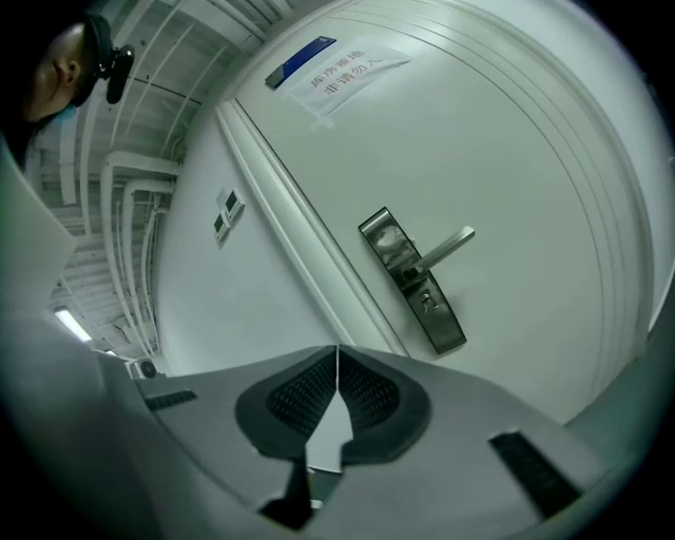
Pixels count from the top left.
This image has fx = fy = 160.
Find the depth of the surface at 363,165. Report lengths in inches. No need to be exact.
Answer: 12
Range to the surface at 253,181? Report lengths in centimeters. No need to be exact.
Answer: 38
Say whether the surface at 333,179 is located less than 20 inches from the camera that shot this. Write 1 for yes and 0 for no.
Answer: 1
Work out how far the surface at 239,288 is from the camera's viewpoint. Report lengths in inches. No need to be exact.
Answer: 20
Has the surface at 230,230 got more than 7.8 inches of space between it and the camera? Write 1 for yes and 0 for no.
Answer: 1
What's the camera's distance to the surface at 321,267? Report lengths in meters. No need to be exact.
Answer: 0.36
